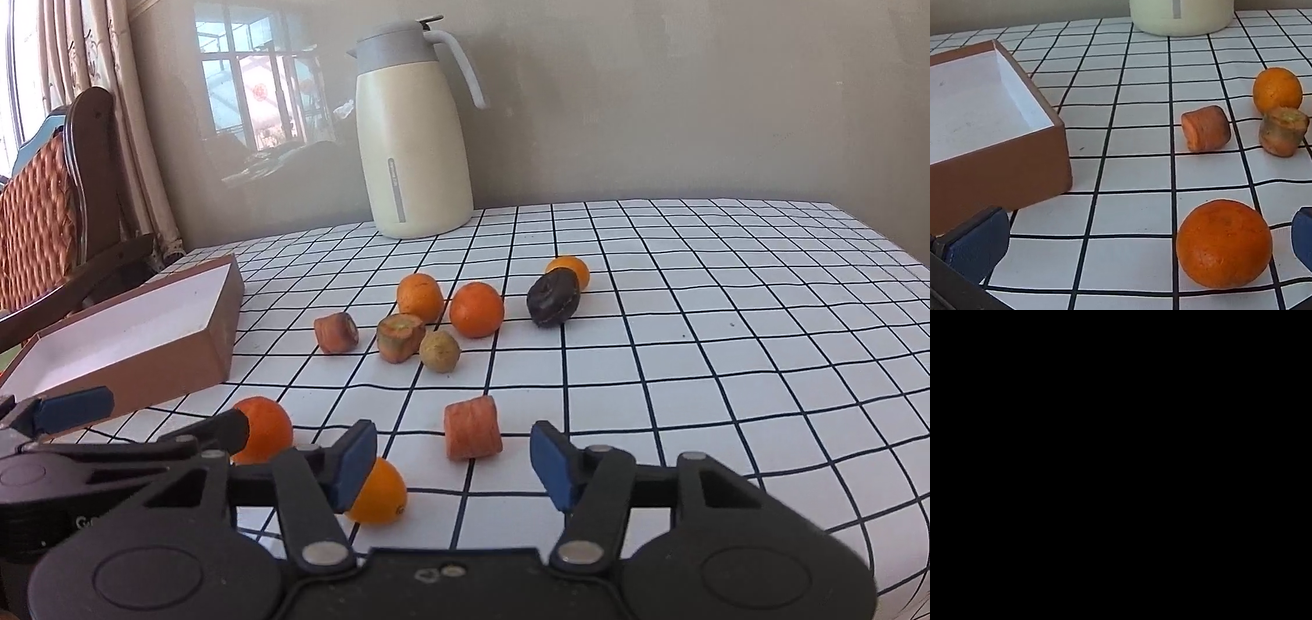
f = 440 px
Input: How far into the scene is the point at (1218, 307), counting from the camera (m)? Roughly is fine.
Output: 0.18
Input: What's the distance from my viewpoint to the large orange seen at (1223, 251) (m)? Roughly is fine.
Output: 0.18
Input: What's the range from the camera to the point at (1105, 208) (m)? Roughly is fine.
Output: 0.25
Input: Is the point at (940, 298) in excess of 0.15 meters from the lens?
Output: No.
